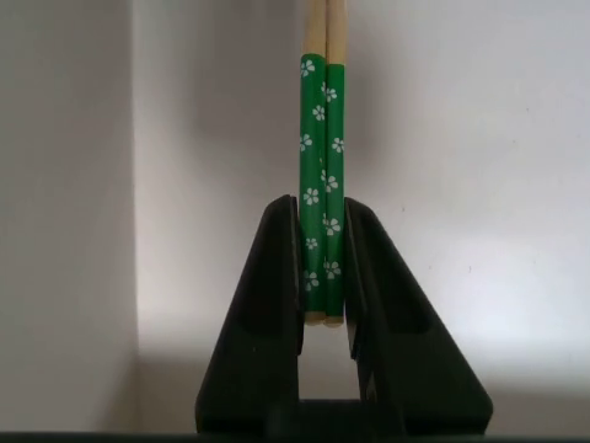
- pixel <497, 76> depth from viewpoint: 188 mm.
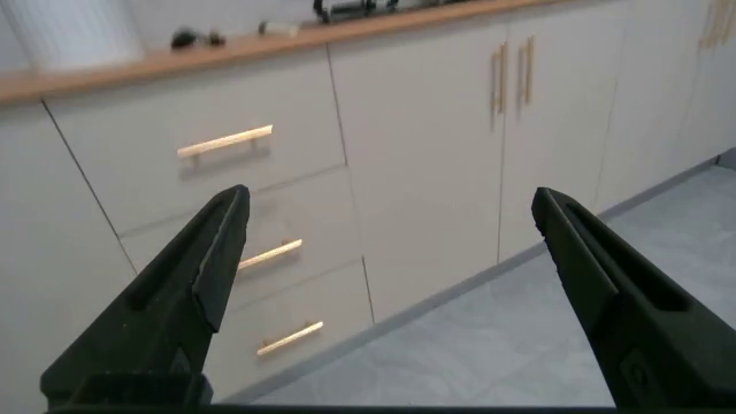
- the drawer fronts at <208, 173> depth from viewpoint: 628 mm.
